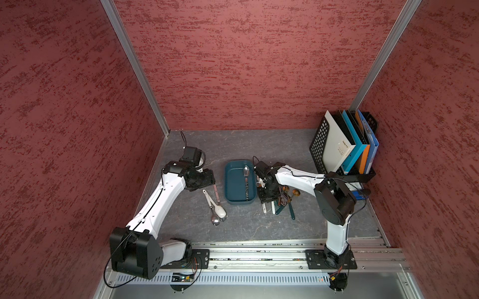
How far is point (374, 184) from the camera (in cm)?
94.3
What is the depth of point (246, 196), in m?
0.92
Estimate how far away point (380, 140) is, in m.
0.87
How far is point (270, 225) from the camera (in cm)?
84.4
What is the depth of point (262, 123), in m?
1.23
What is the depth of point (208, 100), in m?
1.08
